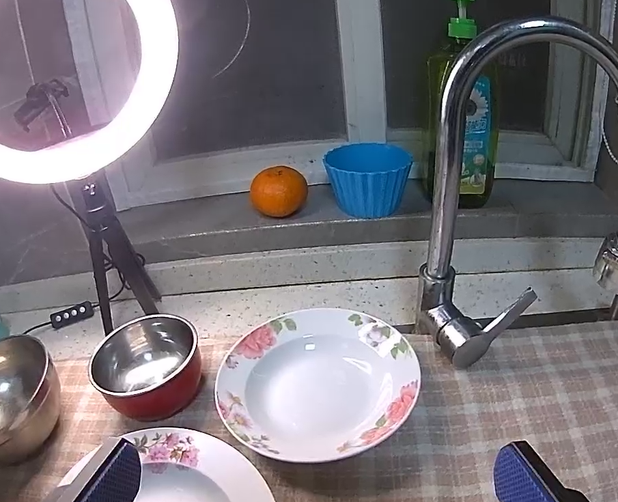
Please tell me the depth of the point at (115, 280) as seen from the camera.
Roughly 22.2 inches.

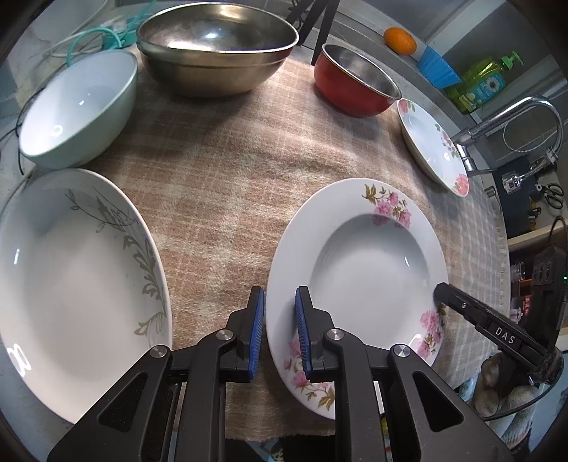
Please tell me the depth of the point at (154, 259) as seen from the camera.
Roughly 4.1 inches.

